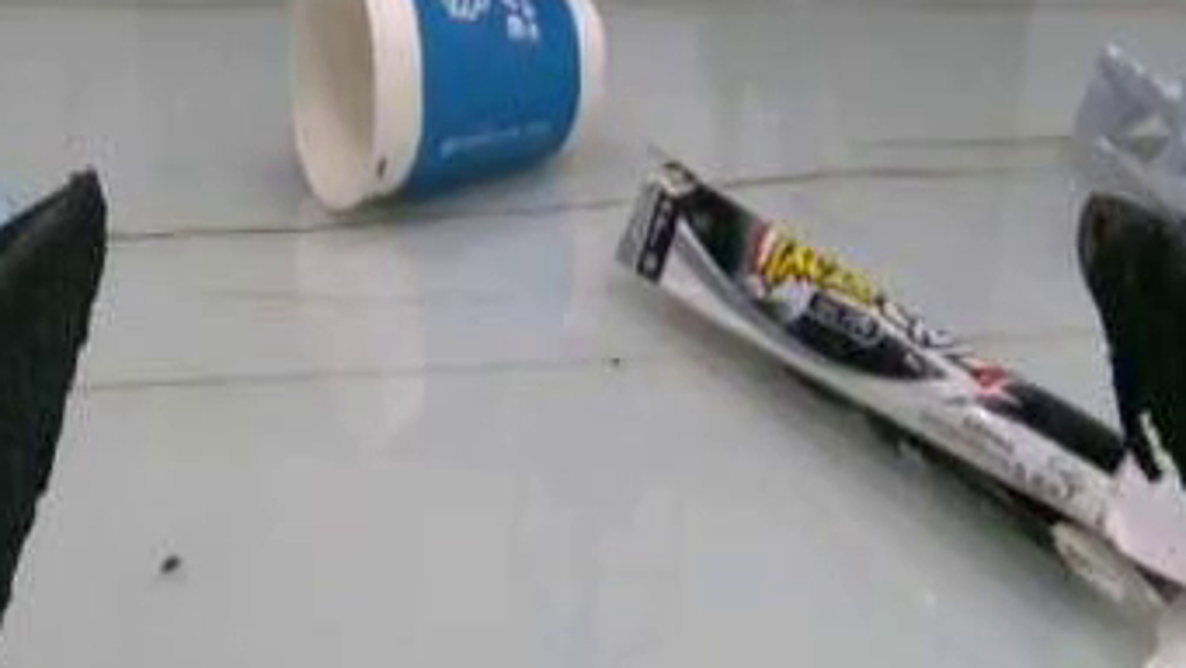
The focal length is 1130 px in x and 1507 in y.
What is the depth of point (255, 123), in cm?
54.9
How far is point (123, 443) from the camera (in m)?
0.34
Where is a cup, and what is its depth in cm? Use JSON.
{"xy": [446, 71], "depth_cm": 43.9}
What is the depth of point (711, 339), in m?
0.39
